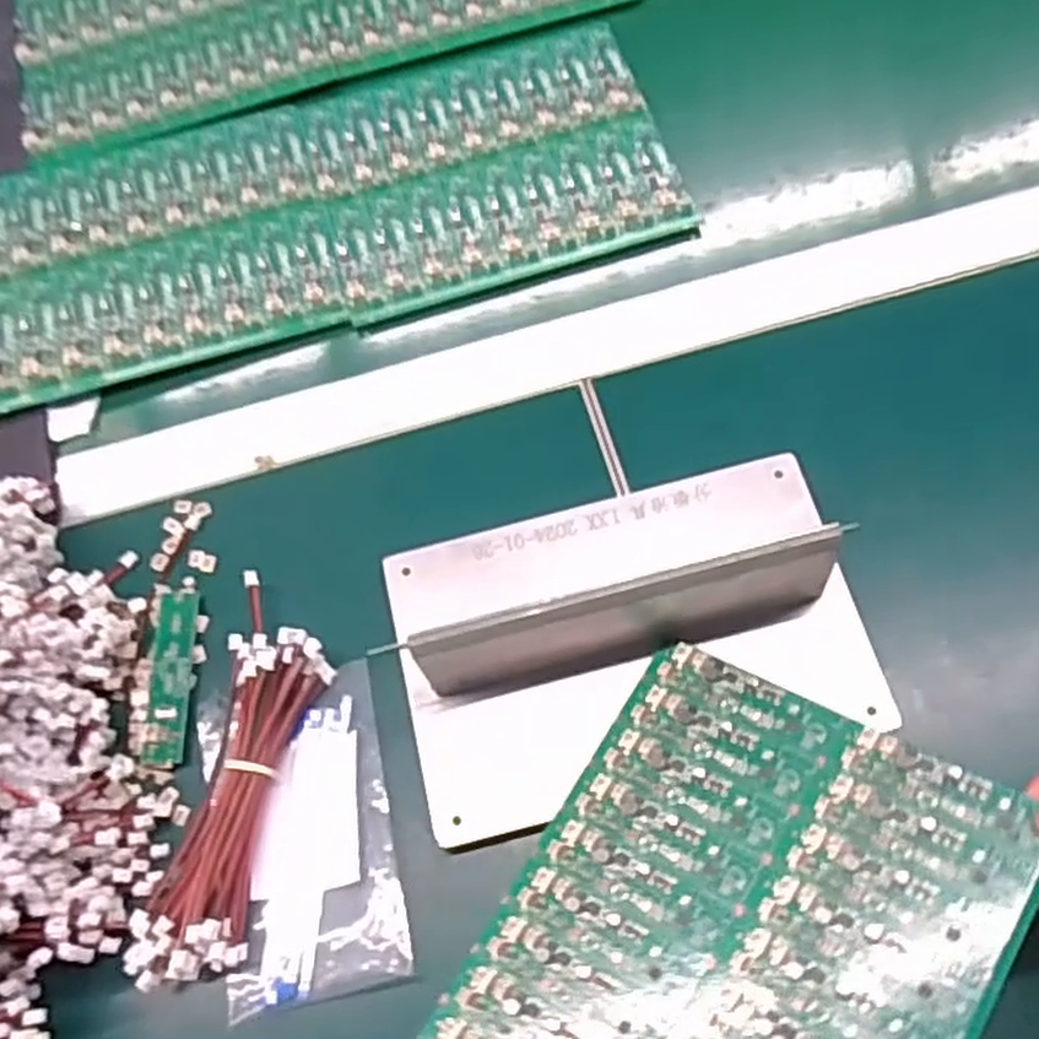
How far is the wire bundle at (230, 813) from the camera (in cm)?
40.1
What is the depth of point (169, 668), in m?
0.43
